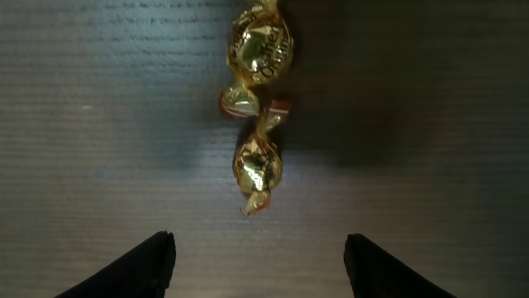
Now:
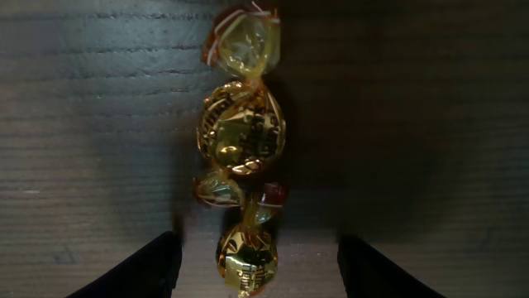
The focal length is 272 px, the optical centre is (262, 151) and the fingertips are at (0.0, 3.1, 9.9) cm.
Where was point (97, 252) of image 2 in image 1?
[131, 167]
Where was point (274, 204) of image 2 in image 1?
[281, 110]
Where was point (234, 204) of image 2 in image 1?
[251, 113]
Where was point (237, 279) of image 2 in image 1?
[250, 179]
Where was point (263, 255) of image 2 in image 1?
[271, 156]
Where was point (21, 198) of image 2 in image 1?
[78, 113]
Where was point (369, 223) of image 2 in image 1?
[357, 145]
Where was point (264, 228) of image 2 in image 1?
[272, 141]
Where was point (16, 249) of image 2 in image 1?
[66, 163]
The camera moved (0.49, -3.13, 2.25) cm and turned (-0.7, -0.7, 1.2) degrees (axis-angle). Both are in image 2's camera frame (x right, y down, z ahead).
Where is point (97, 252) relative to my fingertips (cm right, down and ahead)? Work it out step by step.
Match in image 1: (131, 167)
Lens distortion: small
Without the rotation = (131, 167) rotated by (0.7, 0.7, -1.2) degrees = (135, 166)
Disparity in y = 166 - 252 = -86 px
Pixels from centre = 166 - 151 = 15 px
Depth = (focal length * move down - pixels from centre * move ahead) / disparity = (272 * (-3.13) - 15 * 2.25) / (-86) = (-851.36 - 33.75) / (-86) = -885.11 / (-86) = 10.3 cm
Right of the camera: about -6.4 cm
Down from the camera: about 3.8 cm
Offset = (right, down, depth) - fingertips = (-6.4, 3.8, 10.3) - (0.0, 3.1, 9.9) = (-6.4, 0.7, 0.4) cm
Is that point where the fingertips would close? no
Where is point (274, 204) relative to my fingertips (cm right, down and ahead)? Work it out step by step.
Match in image 1: (281, 110)
Lens distortion: small
Without the rotation = (281, 110) rotated by (0.7, 0.7, -1.2) degrees = (283, 106)
Disparity in y = 106 - 204 = -98 px
Pixels from centre = 106 - 151 = -45 px
Depth = (focal length * move down - pixels from centre * move ahead) / disparity = (272 * (-3.13) - (-45) * 2.25) / (-98) = (-851.36 - (-101.25)) / (-98) = -750.11 / (-98) = 7.7 cm
Right of the camera = (x - centre x) * depth / focal length = (274 - 262) * 7.7 / 272 = 0.3 cm
Down from the camera = (y - centre y) * depth / focal length = (204 - 151) * 7.7 / 272 = 1.5 cm
Offset = (right, down, depth) - fingertips = (0.3, 1.5, 7.7) - (0.0, 3.1, 9.9) = (0.3, -1.6, -2.2) cm
Is that point where the fingertips would close? no
